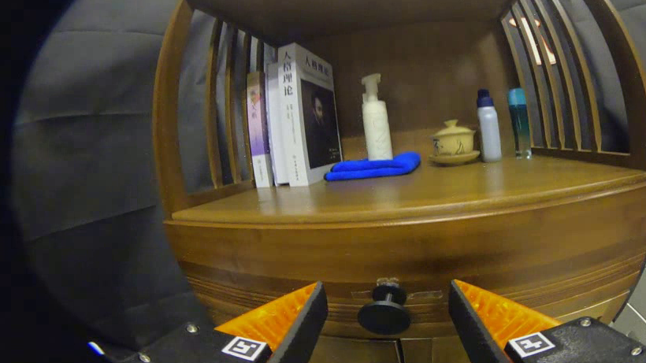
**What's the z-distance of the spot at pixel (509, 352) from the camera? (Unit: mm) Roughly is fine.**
The camera is separated from the spot at pixel (509, 352) by 52 mm.

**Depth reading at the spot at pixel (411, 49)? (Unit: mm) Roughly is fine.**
The distance from the camera to the spot at pixel (411, 49) is 453 mm.

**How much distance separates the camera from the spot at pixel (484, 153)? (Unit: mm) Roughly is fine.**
The spot at pixel (484, 153) has a depth from the camera of 341 mm.

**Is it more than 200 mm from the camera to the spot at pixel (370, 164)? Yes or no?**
Yes

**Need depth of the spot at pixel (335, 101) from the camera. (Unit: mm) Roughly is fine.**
The depth of the spot at pixel (335, 101) is 502 mm.

